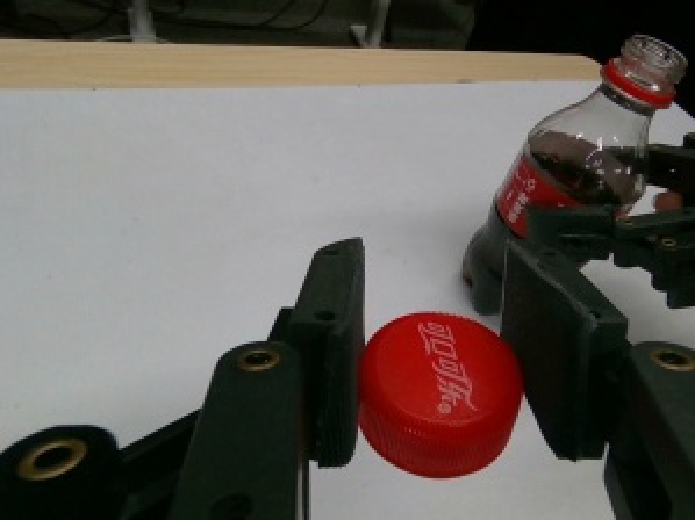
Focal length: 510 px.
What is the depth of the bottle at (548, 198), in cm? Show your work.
Real size ≈ 14.5 cm
Endpoints: (465, 275), (682, 75)
Size in the image = sqrt((682 - 465)^2 + (275 - 75)^2) = 295 px
Depth = focal length * real size / size in the image = 510 * 14.5 / 295 = 25.1 cm
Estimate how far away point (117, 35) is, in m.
1.443
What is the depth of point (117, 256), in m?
0.261
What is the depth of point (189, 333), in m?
0.245
